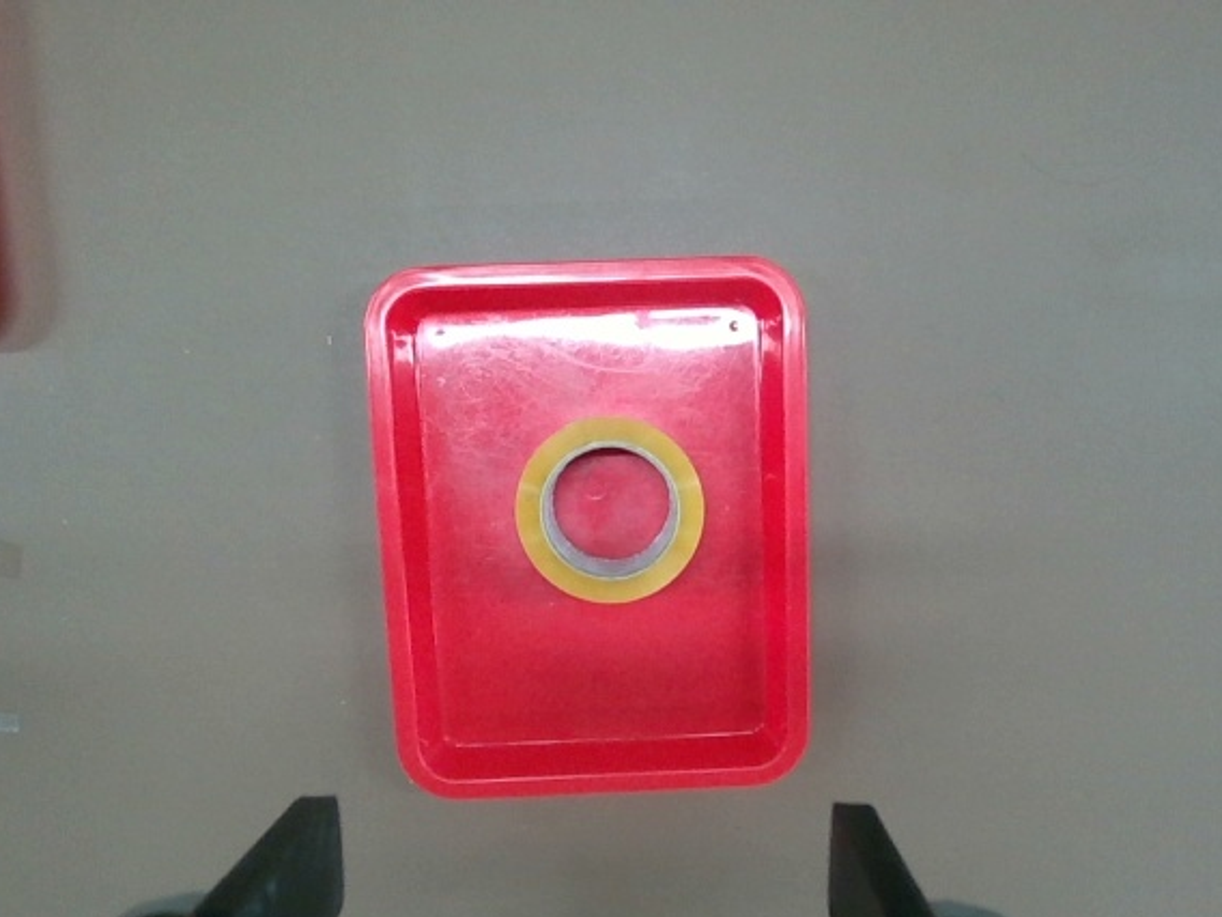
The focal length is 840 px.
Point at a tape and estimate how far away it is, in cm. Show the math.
Location: (612, 588)
Endpoints: (517, 510), (704, 510)
Size in pixels = 704 - 517 = 187 px
True size ≈ 11.1 cm
Depth = focal length × true size / size in pixels = 840 × 11.1 / 187 = 49.9 cm
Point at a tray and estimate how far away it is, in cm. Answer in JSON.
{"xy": [472, 689], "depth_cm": 55.8}
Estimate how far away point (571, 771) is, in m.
0.54
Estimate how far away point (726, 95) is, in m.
0.52
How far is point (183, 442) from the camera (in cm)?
53.3
